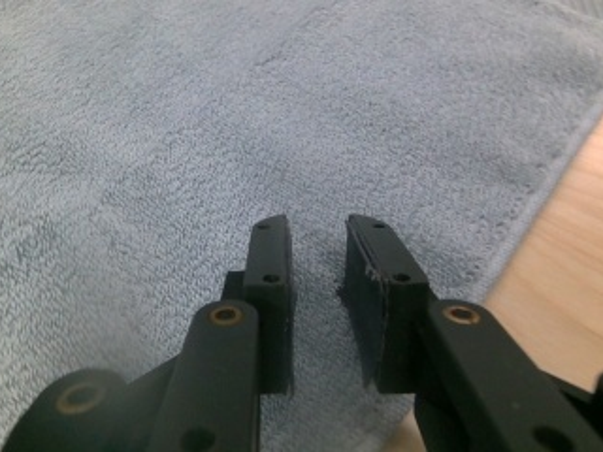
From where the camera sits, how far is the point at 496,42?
0.593 feet

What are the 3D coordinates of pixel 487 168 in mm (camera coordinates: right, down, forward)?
(63, -20, 142)

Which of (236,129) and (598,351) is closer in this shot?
(598,351)

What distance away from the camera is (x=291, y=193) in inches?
5.63

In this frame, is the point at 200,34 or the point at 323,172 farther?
the point at 200,34

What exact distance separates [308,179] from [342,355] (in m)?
0.066

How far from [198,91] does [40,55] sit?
0.280 feet

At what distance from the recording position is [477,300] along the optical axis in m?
0.105

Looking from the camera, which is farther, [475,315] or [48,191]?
[48,191]

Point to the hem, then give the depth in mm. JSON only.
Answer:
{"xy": [543, 198], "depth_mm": 128}

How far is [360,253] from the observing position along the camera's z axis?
0.090 m

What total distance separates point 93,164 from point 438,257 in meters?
0.133

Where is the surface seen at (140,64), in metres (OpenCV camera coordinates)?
(-0.075, -0.075, 0.186)

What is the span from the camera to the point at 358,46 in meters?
0.186

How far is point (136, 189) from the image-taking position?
0.497 feet

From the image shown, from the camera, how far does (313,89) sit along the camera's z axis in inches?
6.90

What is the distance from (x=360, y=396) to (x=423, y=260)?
0.138ft

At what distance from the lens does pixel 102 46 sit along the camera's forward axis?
19.3cm
